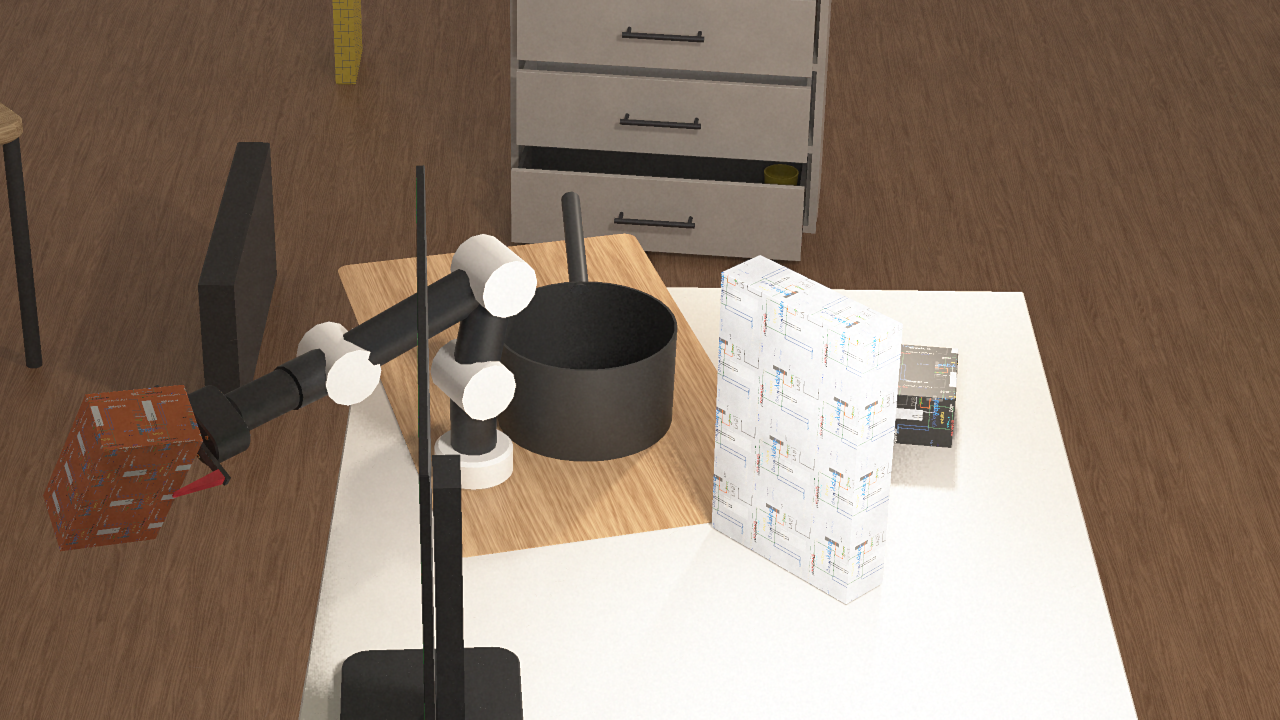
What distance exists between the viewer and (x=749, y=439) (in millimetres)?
2746

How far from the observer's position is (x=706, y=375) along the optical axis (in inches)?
122.49

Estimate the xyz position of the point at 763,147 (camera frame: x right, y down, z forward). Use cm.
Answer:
(22.7, -39.1, 502.2)

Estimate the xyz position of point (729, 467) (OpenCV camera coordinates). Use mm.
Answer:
(91, 110, 2785)

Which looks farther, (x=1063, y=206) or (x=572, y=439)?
(x=1063, y=206)

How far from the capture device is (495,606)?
2712 millimetres

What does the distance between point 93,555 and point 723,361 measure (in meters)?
1.761

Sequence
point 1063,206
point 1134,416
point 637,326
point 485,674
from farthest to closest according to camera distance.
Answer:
point 1063,206 > point 1134,416 > point 637,326 > point 485,674

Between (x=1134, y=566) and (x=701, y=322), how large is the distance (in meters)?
1.280

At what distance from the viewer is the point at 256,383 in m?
2.767

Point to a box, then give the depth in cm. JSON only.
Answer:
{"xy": [805, 426], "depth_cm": 267.7}

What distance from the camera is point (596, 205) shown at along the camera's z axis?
16.528 feet

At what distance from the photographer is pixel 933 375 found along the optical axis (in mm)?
3000

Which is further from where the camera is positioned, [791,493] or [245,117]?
[245,117]

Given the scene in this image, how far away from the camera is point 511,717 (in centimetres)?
254.1

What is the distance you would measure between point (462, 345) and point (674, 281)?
2190 mm

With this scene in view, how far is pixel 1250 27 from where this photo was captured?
6093 millimetres

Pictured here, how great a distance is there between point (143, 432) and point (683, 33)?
8.203 ft
